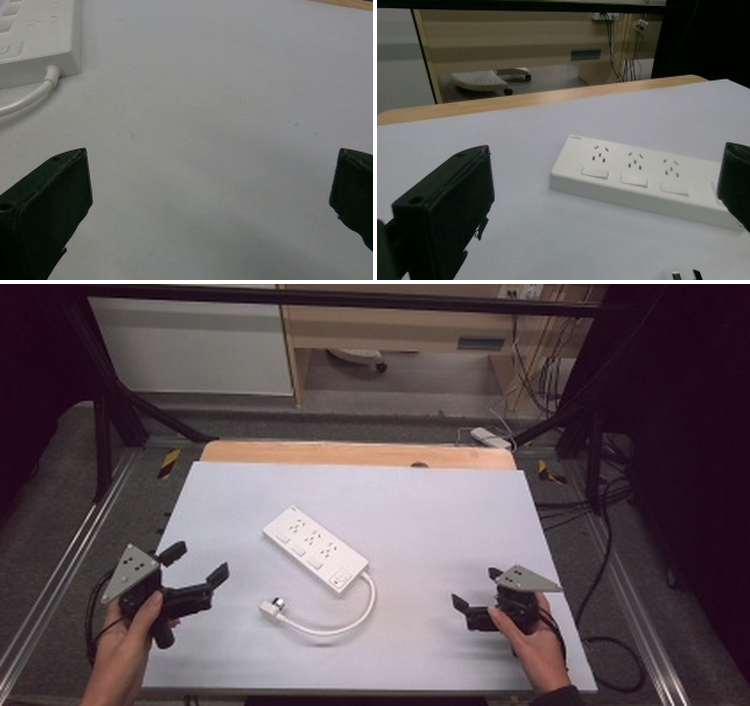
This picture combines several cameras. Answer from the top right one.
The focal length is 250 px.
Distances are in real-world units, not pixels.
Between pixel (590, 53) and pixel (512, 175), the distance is 1.522 metres.
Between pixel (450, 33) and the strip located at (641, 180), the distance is 1.342 metres.
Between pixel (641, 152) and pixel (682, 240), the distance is 0.117 metres.
